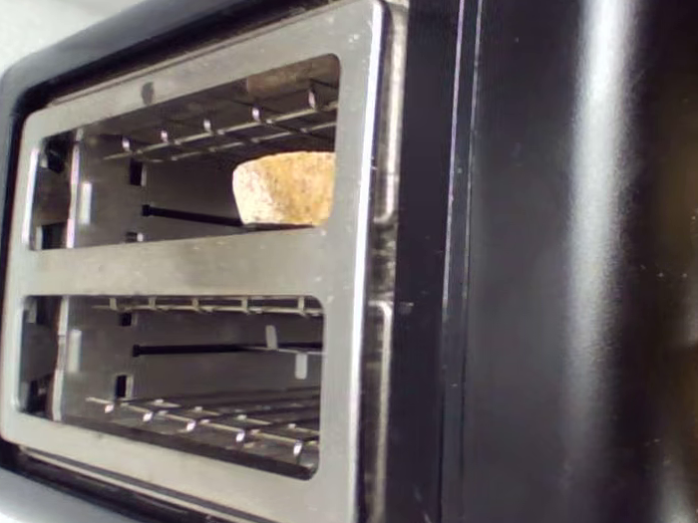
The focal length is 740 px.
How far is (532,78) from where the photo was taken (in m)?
0.16

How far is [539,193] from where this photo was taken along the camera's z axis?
0.15m

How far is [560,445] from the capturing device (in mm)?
141

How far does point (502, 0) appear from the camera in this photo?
0.543 feet

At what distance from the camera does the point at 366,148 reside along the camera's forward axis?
0.633ft

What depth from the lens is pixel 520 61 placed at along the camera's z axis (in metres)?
0.16

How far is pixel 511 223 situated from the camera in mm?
155

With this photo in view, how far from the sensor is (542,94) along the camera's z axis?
15.4cm
